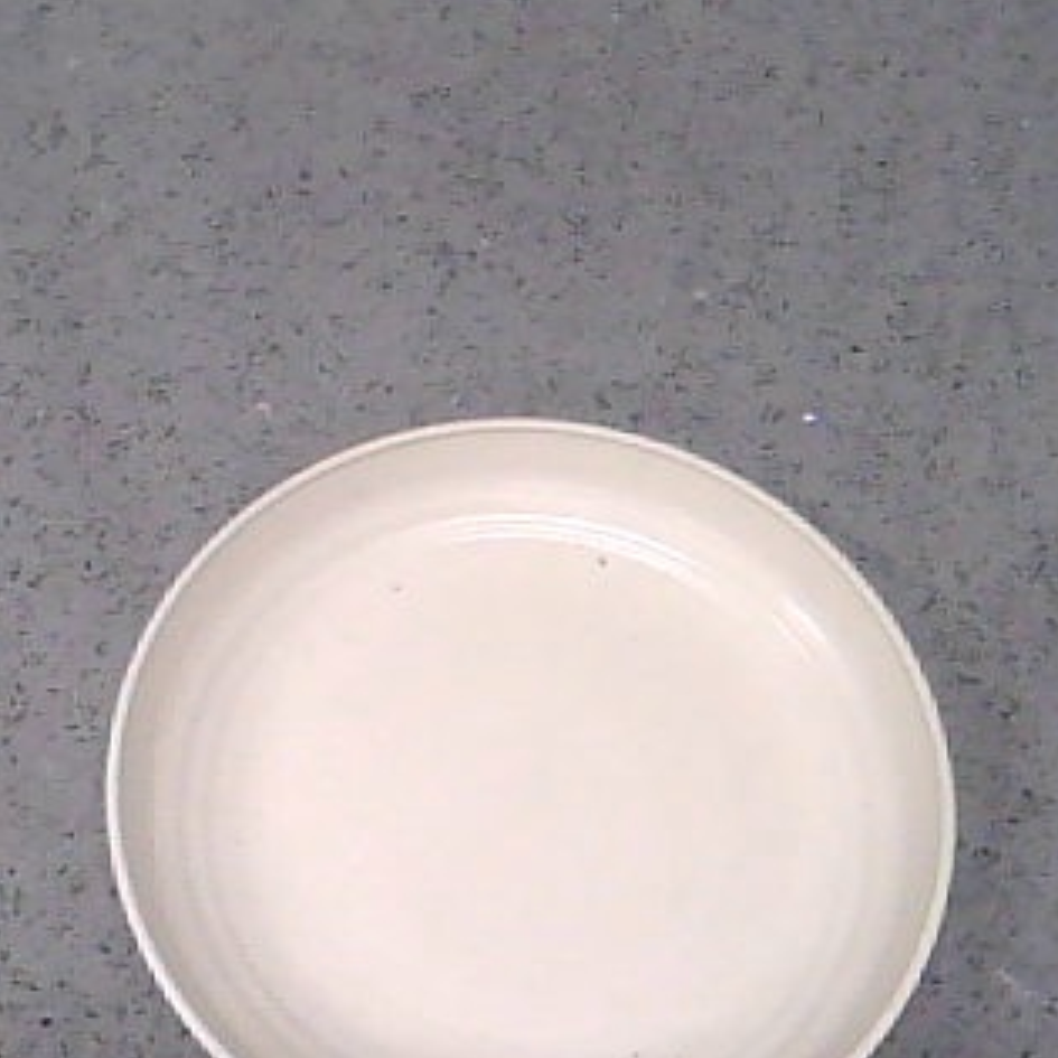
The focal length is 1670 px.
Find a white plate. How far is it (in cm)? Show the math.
Pixel: (529, 764)
Opposite edges: (109, 807), (952, 807)
Apparent span = 952 - 109 = 843 px
Real span ≈ 19.1 cm
Depth = focal length * real span / apparent span = 1670 * 19.1 / 843 = 37.8 cm
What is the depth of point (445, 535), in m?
0.429
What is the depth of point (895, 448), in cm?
47.1
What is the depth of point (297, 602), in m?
0.414
